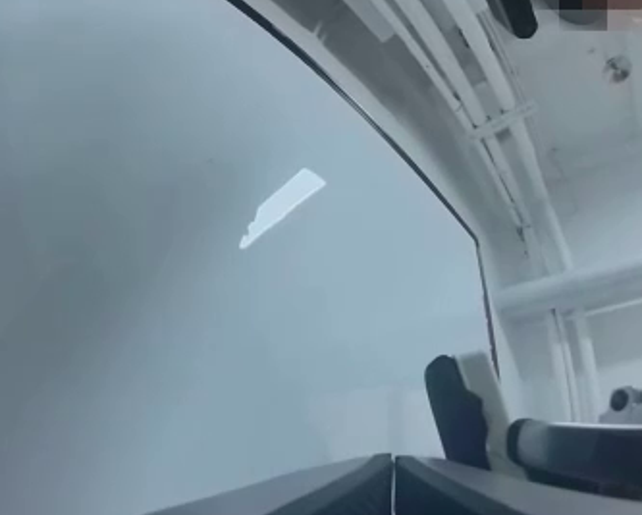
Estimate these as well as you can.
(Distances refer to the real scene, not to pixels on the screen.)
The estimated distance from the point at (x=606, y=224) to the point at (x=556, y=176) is 67 centimeters.
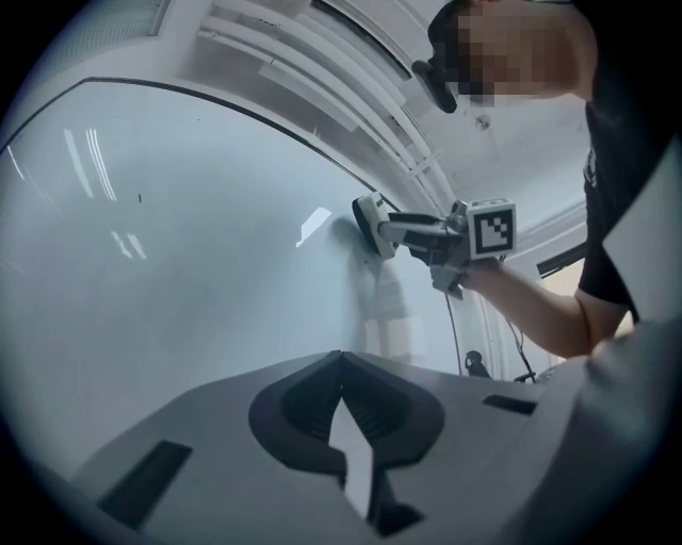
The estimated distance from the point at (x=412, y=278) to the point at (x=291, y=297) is 33 centimeters.
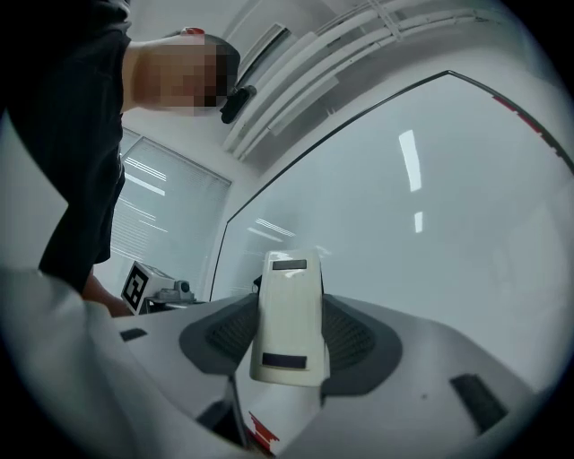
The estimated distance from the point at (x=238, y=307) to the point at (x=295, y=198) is 34 centimeters.
